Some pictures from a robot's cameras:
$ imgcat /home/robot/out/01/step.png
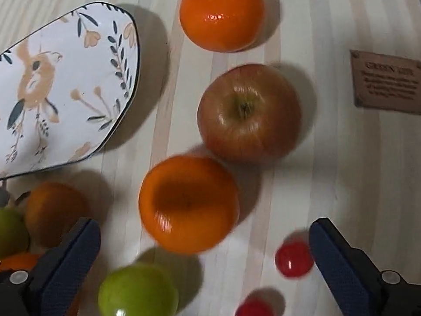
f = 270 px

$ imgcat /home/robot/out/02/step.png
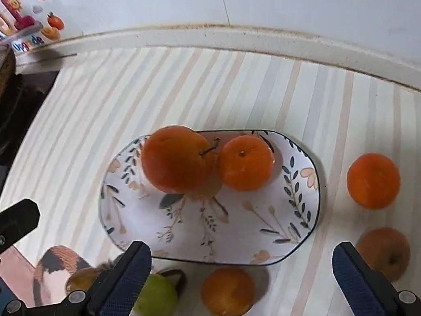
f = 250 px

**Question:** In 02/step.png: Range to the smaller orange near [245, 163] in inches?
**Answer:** About 10.2 in.

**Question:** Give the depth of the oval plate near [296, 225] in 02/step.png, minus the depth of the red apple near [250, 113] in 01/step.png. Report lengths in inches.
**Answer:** 5.2 in.

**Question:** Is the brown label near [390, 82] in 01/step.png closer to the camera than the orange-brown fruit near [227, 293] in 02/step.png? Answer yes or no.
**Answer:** Yes.

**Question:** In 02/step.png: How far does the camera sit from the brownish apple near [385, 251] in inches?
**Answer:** About 8.0 in.

